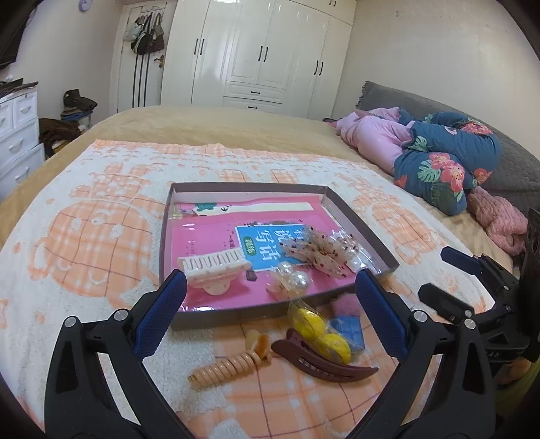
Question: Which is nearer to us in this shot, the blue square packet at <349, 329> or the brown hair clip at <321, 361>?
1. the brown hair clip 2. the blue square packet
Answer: 1. the brown hair clip

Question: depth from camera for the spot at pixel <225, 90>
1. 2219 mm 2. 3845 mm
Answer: 1. 2219 mm

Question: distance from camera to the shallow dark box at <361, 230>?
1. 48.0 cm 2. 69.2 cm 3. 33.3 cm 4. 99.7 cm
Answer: 3. 33.3 cm

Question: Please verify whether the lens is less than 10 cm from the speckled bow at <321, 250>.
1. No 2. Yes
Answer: 1. No

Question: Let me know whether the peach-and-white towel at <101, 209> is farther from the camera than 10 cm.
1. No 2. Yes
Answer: 2. Yes

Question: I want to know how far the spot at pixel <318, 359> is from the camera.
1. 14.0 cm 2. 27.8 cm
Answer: 1. 14.0 cm

